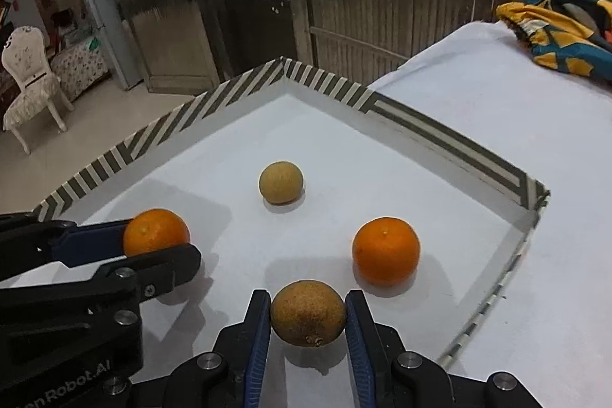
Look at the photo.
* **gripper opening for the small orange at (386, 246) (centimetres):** 3.0
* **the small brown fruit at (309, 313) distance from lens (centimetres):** 10.8
